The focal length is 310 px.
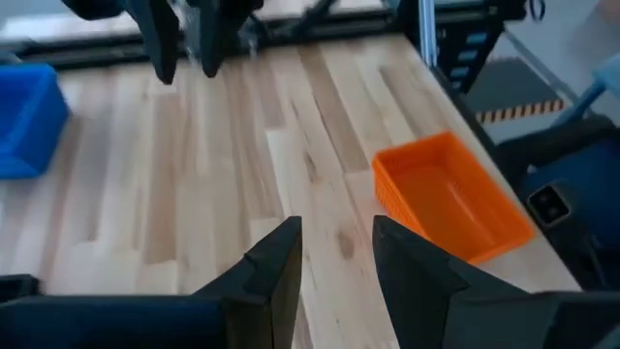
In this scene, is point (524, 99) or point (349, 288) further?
point (524, 99)

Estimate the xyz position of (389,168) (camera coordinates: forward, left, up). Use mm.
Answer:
(383, -94, 11)

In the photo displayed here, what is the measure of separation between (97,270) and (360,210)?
0.309 meters

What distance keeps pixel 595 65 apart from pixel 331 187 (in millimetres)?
2344

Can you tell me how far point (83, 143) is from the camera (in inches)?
17.09

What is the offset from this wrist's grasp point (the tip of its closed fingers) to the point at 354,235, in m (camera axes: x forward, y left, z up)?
(0.270, -0.040, -0.050)

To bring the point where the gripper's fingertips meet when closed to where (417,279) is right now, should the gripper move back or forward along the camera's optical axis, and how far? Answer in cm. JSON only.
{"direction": "back", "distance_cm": 3.8}

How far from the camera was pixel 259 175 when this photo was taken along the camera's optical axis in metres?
0.419

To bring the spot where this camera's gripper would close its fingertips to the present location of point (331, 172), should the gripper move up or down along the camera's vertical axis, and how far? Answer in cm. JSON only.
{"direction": "up", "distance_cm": 2.6}

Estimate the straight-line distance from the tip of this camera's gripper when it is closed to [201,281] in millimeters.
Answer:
283

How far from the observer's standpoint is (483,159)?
1.468 ft

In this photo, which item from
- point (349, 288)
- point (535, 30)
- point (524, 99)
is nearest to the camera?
point (349, 288)

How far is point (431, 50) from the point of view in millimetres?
556

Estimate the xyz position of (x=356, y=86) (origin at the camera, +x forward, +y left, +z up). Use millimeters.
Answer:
(523, -73, 151)

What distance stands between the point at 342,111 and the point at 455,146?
0.181 m

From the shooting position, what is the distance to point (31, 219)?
0.370 m

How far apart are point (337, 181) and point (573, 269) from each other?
0.971 ft

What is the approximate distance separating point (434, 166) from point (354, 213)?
0.419 feet

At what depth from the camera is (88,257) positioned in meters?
0.350

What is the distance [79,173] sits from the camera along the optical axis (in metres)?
0.407

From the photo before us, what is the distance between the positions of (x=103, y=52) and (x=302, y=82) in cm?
33.8

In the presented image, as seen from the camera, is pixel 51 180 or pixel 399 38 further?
pixel 399 38

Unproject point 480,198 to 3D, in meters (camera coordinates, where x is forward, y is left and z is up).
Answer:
(0.368, -0.199, -0.024)

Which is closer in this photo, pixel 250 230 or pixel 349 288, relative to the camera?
pixel 349 288

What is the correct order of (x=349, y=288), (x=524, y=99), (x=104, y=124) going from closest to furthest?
(x=349, y=288), (x=104, y=124), (x=524, y=99)

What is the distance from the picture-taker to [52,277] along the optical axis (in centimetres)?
33.6

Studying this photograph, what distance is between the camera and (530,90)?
175.1 centimetres
